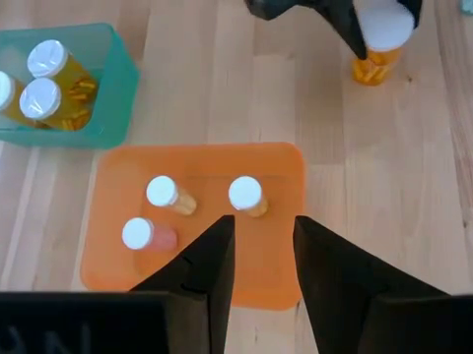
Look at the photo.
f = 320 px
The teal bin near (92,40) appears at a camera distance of 36.5cm.
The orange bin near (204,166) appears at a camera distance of 31.6cm.
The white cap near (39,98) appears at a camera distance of 33.3cm.
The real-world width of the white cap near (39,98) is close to 4.6cm.
